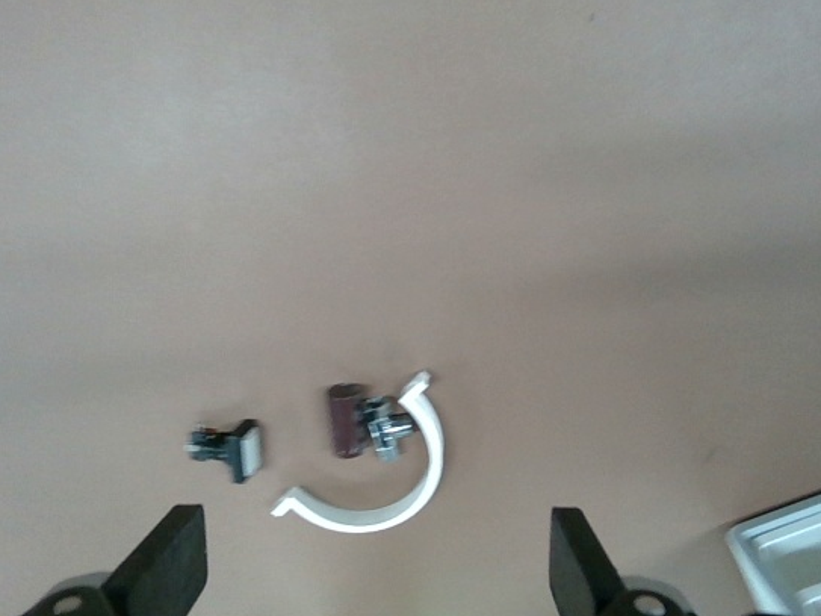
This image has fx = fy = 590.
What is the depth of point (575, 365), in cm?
50.7
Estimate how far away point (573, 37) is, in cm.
42.8
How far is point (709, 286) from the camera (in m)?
0.48
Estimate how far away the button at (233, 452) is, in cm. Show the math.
Actual size ≈ 6.4 cm
Opposite edges: (193, 459), (262, 448)
Size in the image = √((262 - 193)² + (459 - 448)²) = 70 px
Distance = focal length × actual size / size in the image = 590 × 6.4 / 70 = 53.9 cm
